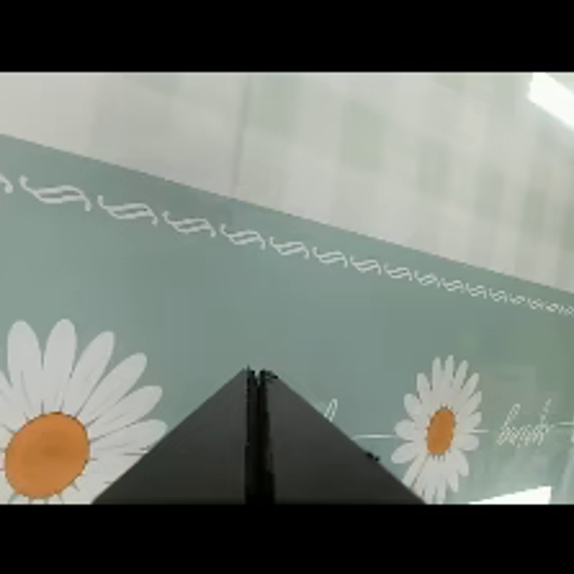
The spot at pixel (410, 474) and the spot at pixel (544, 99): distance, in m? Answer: 0.339 meters
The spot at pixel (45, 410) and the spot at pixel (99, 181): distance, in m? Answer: 0.104 meters
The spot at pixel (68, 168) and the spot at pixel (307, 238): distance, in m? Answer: 0.149 meters
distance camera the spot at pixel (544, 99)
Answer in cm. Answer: 54.3 centimeters
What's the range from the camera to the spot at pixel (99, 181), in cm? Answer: 27.6 centimeters
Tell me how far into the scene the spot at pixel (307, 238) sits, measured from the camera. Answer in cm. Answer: 36.7 centimeters
